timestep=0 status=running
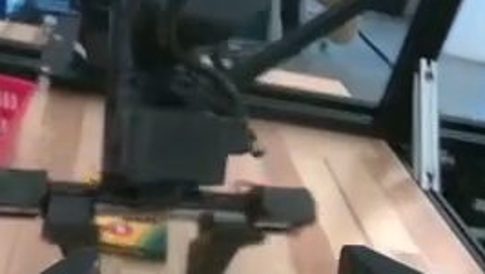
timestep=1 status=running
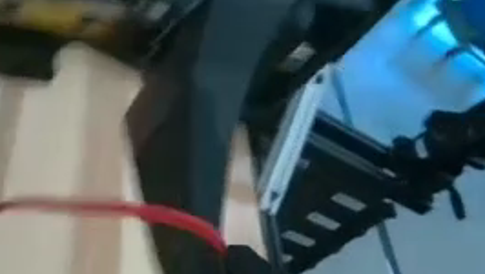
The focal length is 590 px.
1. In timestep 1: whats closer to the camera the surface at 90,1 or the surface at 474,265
surface at 90,1
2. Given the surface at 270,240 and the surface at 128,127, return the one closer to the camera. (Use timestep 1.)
surface at 128,127
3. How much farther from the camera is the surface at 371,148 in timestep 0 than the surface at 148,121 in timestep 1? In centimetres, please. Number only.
56.6
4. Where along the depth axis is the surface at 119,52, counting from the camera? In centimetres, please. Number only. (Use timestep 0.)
33.0
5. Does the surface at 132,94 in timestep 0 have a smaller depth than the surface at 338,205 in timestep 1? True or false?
true
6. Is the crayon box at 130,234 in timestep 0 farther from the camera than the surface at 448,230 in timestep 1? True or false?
false
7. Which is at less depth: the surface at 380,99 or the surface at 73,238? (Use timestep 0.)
surface at 73,238
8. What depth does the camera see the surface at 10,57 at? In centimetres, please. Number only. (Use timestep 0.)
66.0
